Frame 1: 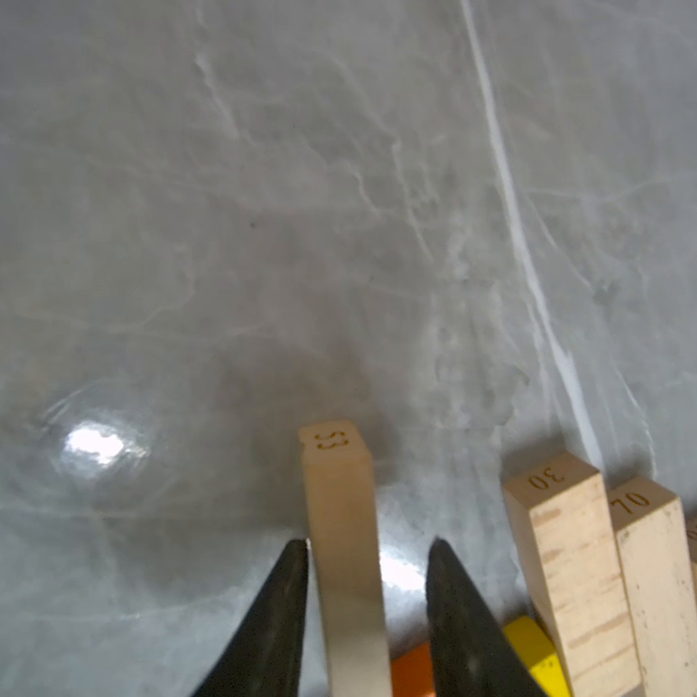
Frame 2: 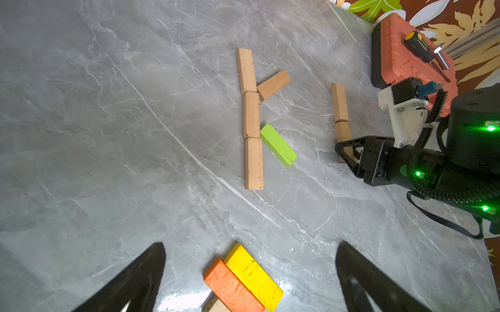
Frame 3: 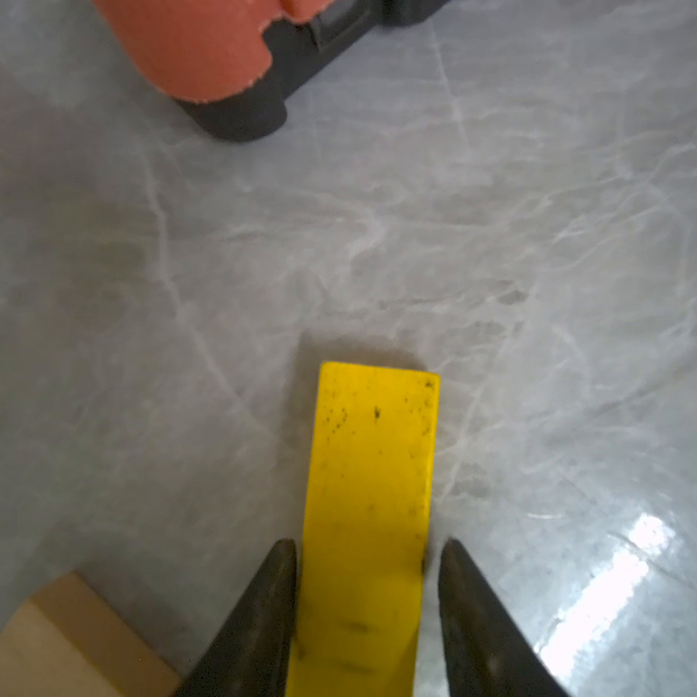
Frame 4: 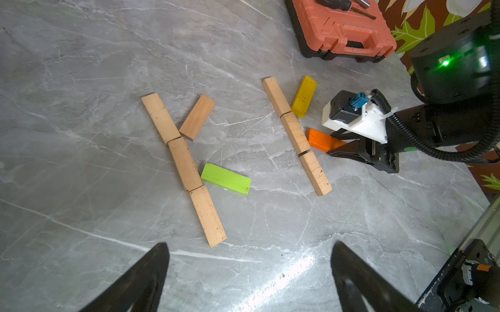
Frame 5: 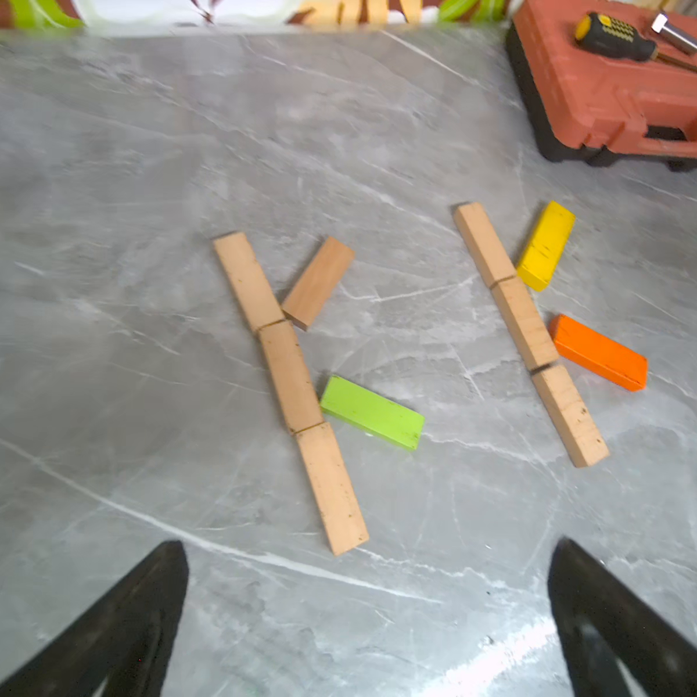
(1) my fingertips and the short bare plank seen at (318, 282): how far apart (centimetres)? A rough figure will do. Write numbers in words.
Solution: twenty-three centimetres
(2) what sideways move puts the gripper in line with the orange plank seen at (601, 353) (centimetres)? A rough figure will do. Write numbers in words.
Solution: twenty-one centimetres right
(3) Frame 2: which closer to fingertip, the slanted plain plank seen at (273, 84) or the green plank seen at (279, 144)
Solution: the green plank
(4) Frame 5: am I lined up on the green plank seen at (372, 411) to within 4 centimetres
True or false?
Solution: false
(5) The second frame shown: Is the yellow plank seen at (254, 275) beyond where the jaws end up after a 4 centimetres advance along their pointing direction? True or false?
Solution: true
